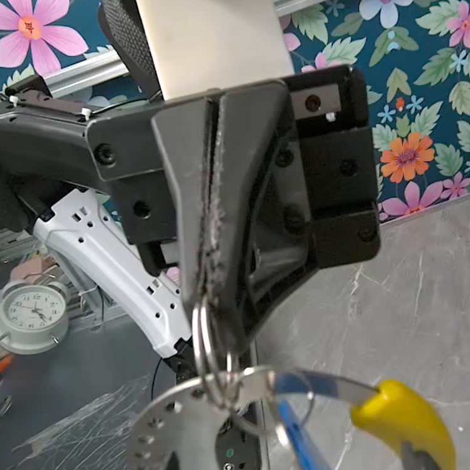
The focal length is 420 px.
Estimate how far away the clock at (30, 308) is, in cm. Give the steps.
Physical size ≈ 11.7 cm
Endpoints: (29, 284), (32, 353)
Apparent size = √((32 − 29)² + (353 − 284)²) = 69 px
Depth = focal length × physical size ÷ apparent size = 420 × 11.7 ÷ 69 = 71.2 cm
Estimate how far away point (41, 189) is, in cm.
42.5
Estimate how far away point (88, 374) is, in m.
0.69
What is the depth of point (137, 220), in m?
0.17
